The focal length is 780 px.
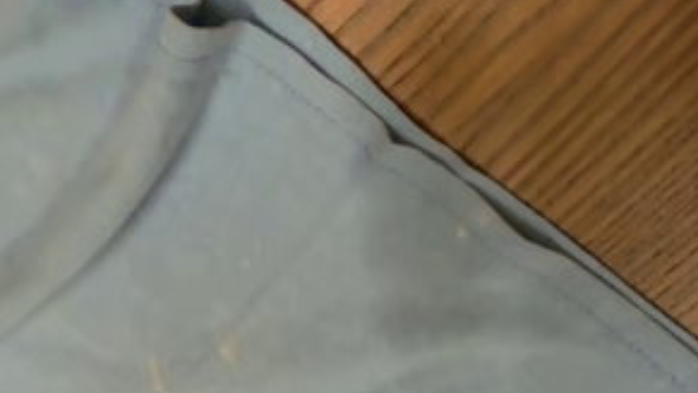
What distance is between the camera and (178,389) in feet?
0.85

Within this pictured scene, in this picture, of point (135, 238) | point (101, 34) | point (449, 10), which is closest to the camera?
point (449, 10)

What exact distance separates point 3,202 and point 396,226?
13.3 cm

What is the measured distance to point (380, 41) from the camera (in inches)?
8.09

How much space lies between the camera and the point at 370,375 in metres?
0.24

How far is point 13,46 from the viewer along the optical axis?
0.761 ft

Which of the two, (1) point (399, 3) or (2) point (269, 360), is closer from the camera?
(1) point (399, 3)

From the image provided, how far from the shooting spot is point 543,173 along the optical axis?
0.677ft

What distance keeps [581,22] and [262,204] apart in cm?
9.9

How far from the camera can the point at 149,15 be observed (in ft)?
0.72

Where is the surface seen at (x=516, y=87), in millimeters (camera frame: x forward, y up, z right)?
(201, 27, 42)

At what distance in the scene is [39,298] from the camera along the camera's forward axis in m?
0.26

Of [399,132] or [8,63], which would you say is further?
[8,63]

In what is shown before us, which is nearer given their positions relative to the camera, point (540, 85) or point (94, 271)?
point (540, 85)

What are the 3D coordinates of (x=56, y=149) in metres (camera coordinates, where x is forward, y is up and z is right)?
(0.240, 0.015, -0.093)

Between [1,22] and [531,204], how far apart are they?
16.5cm

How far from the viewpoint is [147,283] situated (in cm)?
24.8

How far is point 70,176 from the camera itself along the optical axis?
0.24m

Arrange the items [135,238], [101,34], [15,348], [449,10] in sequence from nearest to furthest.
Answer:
1. [449,10]
2. [101,34]
3. [135,238]
4. [15,348]

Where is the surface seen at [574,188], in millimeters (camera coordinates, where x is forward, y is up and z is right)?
(206, 2, 57)

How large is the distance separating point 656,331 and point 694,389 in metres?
0.02

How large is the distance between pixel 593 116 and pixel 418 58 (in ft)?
0.15

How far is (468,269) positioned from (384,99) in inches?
2.09
